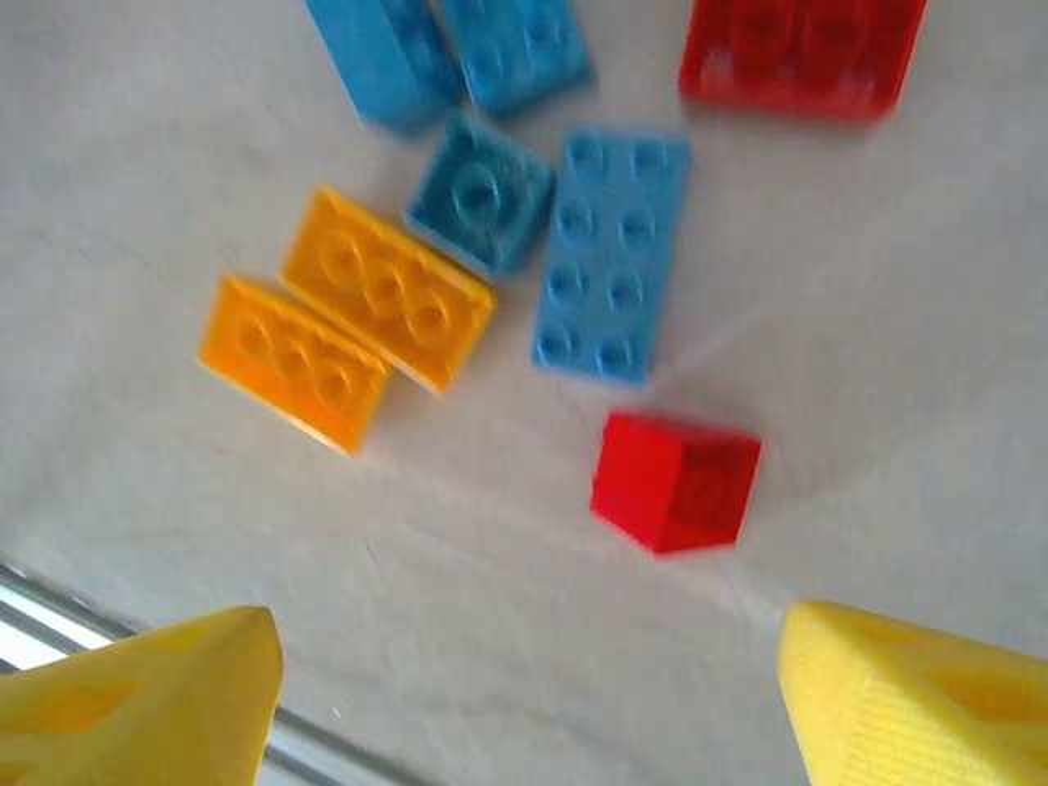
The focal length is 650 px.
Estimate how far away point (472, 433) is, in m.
0.207
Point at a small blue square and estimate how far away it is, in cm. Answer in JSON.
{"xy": [478, 192], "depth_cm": 17.7}
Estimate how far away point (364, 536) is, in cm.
22.7
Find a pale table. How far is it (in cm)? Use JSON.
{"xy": [916, 329], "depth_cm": 16.4}
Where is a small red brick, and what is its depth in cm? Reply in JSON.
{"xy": [673, 480], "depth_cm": 16.0}
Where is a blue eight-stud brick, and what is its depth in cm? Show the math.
Location: (609, 254)
Edge pixels: (586, 376), (631, 132)
Apparent span = sqrt((631 - 586)^2 + (376 - 132)^2) = 248 px
True span: about 6.2 cm
Depth = focal length * true span / apparent span = 650 * 6.2 / 248 = 16.2 cm
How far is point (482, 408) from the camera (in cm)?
20.5
